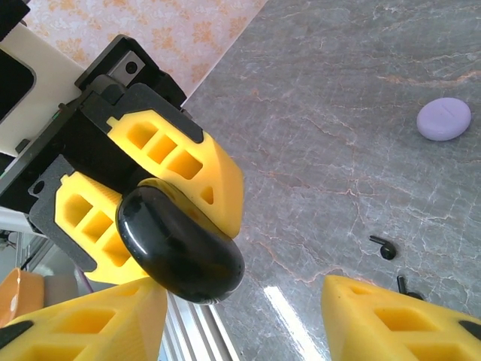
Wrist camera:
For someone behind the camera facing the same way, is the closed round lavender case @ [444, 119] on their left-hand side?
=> No
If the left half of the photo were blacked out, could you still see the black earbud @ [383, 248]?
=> Yes
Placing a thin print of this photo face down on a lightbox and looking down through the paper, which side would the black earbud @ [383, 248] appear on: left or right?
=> Left
